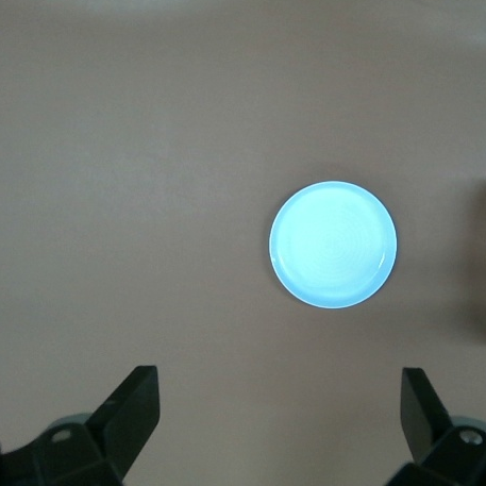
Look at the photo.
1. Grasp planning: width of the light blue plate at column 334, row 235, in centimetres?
18.6 cm
